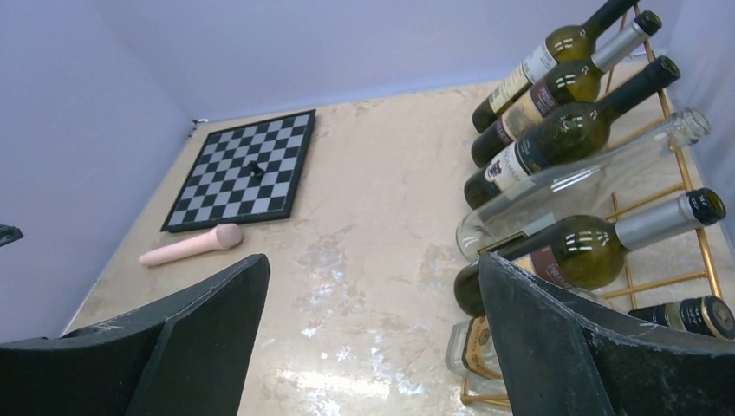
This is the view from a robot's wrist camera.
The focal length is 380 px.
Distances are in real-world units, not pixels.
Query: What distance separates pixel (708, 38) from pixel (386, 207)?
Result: My estimate is 56.5cm.
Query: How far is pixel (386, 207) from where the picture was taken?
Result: Roughly 68.3cm.
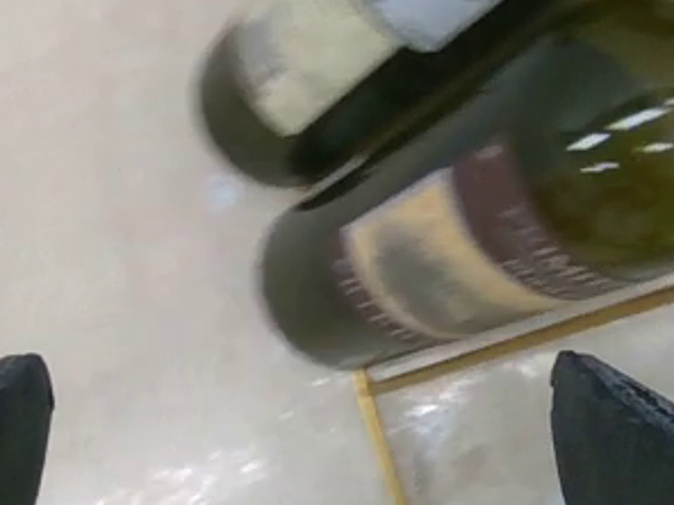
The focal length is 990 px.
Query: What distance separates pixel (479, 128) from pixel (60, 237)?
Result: My estimate is 27.1cm.
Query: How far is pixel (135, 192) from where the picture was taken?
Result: Roughly 46.3cm.
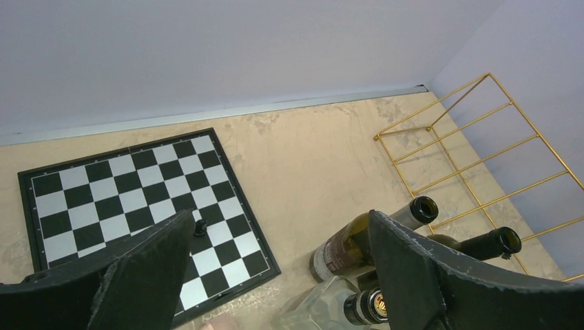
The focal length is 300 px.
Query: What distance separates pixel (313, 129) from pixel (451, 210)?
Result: My estimate is 38.2cm.
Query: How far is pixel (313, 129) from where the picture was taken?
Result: Roughly 70.5cm.
